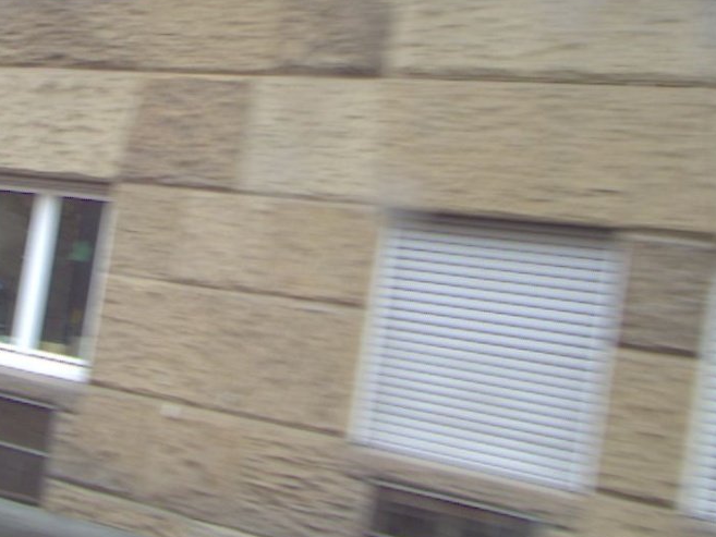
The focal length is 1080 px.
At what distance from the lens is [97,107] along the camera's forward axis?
760cm

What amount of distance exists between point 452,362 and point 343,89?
1.78m

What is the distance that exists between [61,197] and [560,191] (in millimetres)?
3616

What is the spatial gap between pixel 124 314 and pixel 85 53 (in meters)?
1.90

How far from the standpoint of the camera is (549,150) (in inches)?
251

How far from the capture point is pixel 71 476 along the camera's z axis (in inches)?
288

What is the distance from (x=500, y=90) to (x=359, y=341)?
1.64m

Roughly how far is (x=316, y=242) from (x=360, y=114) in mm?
806

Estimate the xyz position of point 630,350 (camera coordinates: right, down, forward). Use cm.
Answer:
(145, 43, 611)

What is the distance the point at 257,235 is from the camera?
6.98m

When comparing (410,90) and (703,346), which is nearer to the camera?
(703,346)

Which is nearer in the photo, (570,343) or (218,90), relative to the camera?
(570,343)

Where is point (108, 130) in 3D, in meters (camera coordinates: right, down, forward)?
(-1.77, -0.95, 7.52)

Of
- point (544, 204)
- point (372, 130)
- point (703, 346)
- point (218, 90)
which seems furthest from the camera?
point (218, 90)

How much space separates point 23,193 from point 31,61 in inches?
37.6

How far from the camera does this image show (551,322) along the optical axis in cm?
636

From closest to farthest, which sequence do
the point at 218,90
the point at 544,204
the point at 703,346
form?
1. the point at 703,346
2. the point at 544,204
3. the point at 218,90

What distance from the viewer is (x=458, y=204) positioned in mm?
6531

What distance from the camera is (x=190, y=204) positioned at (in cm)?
721

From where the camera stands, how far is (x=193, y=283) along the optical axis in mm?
7118

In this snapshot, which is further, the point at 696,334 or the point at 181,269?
the point at 181,269

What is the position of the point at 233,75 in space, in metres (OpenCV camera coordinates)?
(-0.85, -1.24, 7.23)

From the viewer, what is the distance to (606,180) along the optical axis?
6226 mm
